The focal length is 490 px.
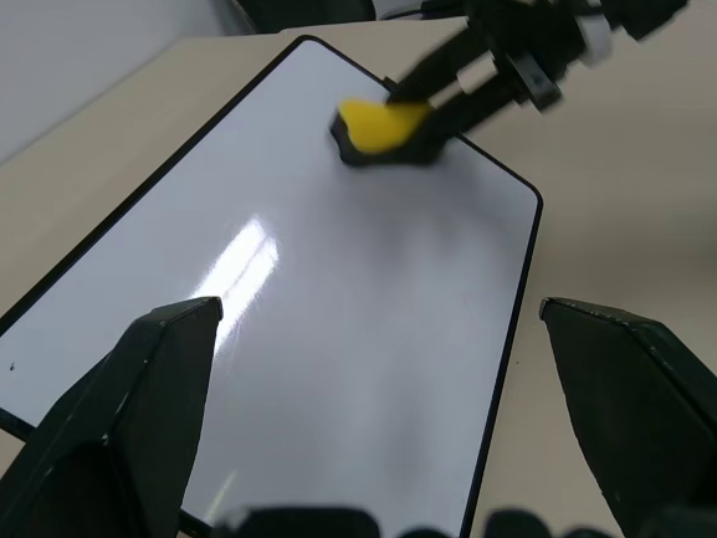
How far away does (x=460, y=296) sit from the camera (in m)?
0.273

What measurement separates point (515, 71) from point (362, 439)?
0.626ft

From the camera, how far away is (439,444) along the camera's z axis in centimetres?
22.7

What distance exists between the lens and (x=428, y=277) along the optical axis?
0.881ft

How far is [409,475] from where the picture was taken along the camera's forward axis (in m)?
0.215

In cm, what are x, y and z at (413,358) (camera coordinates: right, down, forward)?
(2.7, 4.4, 24.1)

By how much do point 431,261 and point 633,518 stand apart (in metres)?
0.205

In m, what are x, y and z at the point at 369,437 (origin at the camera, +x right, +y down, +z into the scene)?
(0.005, 0.075, 0.214)

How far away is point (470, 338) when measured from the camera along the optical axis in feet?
0.859

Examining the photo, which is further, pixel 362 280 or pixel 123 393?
pixel 362 280

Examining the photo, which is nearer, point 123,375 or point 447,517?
point 123,375

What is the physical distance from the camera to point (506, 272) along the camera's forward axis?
298 mm

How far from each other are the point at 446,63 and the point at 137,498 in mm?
259

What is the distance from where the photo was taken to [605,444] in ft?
0.268

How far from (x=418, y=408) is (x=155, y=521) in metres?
0.176

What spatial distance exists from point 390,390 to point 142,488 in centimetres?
17.3

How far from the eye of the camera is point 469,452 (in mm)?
230

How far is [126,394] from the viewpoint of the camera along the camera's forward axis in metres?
0.062

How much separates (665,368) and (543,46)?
0.203m

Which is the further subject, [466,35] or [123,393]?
[466,35]

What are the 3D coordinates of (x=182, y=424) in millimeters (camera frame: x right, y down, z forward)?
(-29, 25, 77)
